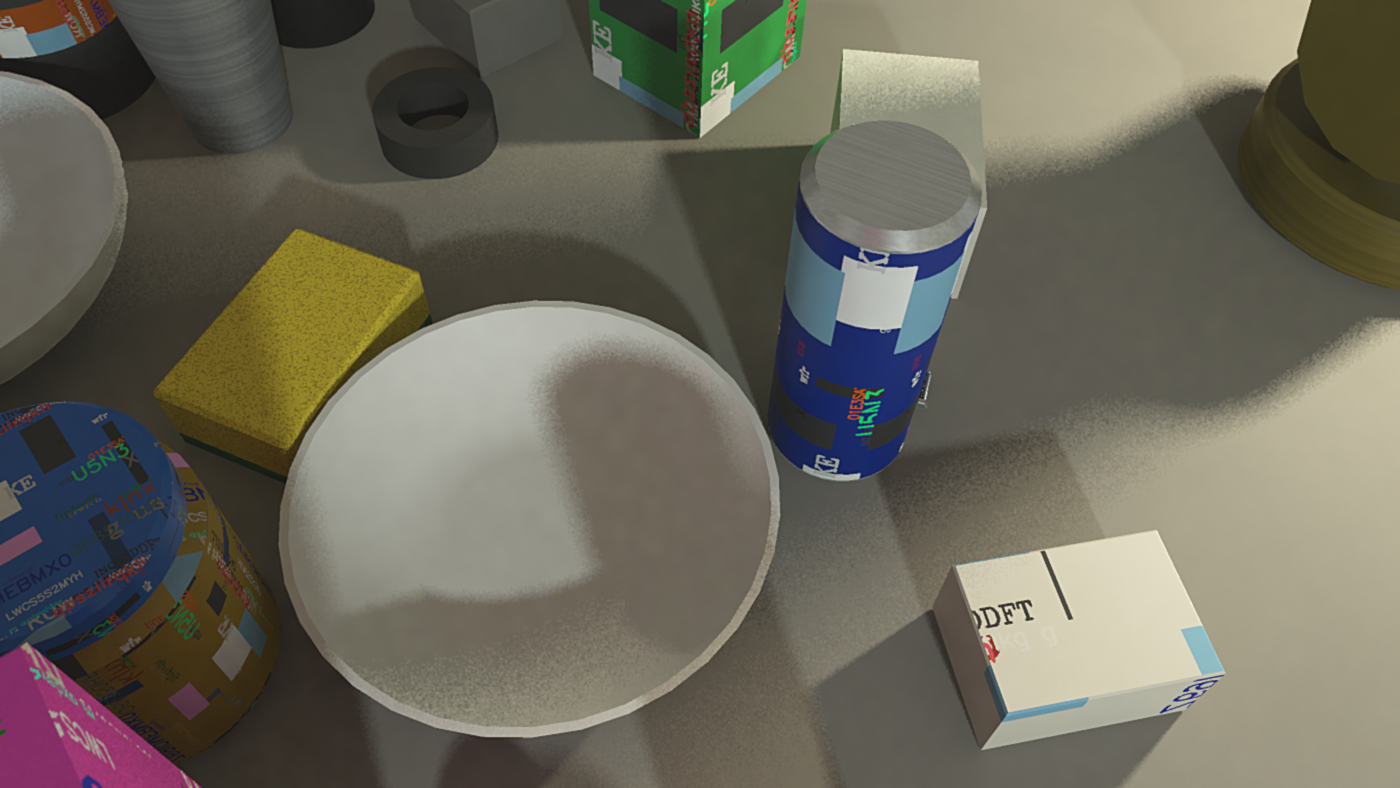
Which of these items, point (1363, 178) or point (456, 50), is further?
point (456, 50)

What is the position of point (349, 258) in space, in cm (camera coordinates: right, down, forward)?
(-13.5, -5.2, 43.2)

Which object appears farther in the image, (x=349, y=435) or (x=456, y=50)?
(x=456, y=50)

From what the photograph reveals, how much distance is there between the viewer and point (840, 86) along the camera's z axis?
47.2 cm

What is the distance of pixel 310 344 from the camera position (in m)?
0.41

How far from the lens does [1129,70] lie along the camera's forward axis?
1.834 feet

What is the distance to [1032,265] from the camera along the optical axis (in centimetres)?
48.3

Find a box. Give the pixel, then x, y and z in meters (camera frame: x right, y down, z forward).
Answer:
(1073, 638), at (0.116, 0.076, 0.348)

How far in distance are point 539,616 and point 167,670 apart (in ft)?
0.38

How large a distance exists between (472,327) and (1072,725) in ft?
0.82

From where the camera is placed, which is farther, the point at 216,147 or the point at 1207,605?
the point at 216,147

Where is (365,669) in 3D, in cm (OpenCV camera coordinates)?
(-10.2, 8.4, 34.1)

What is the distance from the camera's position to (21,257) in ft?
1.53

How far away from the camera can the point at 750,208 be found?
0.50 metres

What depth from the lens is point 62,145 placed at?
1.547 ft

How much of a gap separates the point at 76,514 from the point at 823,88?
383 millimetres

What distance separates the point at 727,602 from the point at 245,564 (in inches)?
5.94

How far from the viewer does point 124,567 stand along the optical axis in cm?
28.4

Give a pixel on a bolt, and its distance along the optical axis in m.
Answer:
(923,395), 0.438 m
